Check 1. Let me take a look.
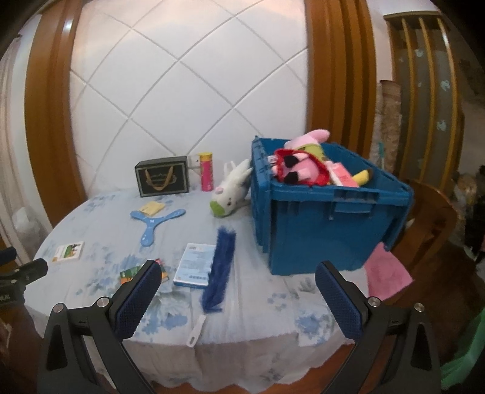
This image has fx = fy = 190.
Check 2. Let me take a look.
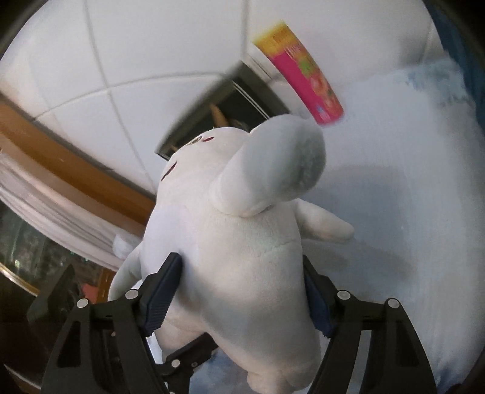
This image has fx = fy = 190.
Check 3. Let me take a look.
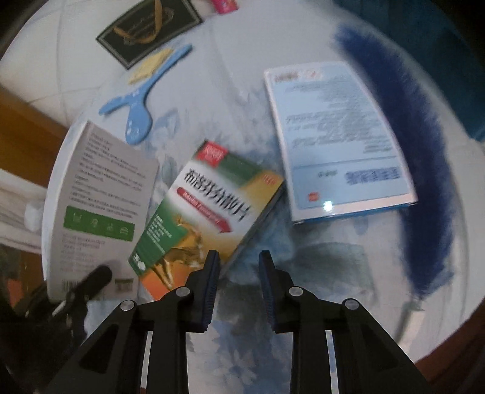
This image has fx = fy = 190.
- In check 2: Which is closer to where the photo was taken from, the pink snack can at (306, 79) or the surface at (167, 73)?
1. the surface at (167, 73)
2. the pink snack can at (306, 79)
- 2
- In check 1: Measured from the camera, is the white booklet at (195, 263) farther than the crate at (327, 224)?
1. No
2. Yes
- 2
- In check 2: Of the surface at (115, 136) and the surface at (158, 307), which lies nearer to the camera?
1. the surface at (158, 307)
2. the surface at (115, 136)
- 1
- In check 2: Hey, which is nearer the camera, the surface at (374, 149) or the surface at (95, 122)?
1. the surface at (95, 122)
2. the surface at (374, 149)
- 2
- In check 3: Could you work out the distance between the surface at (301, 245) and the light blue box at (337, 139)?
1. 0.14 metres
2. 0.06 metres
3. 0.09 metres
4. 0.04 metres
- 3
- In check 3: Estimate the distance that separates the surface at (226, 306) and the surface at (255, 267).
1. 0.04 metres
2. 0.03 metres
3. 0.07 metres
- 1
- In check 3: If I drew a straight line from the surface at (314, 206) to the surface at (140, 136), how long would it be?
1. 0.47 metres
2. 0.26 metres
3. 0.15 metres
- 2
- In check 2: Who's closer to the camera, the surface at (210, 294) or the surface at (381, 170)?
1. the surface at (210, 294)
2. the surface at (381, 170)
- 1
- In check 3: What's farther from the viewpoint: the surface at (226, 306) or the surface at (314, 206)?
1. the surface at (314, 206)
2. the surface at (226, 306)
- 2
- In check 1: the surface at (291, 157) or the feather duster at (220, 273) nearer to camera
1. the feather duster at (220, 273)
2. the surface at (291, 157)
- 2
